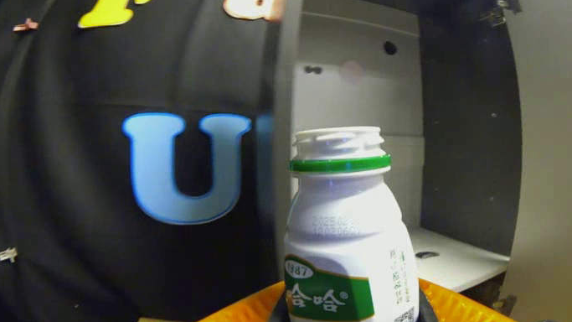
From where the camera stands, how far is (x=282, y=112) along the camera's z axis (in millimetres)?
196

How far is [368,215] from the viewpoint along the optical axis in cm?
8.5

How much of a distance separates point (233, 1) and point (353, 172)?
0.776 metres

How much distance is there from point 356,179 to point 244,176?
57.3cm

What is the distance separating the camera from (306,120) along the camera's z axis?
0.509 metres

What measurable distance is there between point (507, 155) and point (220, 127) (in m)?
0.605

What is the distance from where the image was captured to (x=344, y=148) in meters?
0.087

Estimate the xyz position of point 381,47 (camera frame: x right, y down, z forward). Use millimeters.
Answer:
(205, -296, 531)

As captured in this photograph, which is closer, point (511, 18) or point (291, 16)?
point (291, 16)

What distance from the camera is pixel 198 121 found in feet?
2.050

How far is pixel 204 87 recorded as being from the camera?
2.057 ft

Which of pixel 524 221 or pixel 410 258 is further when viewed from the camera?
pixel 524 221

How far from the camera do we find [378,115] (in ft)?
1.745

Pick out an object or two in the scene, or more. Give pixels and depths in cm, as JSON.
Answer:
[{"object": "open cabinet", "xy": [394, 102], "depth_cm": 53.7}]

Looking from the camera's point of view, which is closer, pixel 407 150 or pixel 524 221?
pixel 524 221

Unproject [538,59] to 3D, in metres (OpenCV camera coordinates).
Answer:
(0.353, -0.174, 0.229)

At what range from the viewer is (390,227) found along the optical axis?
87mm

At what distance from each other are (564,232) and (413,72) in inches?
19.79
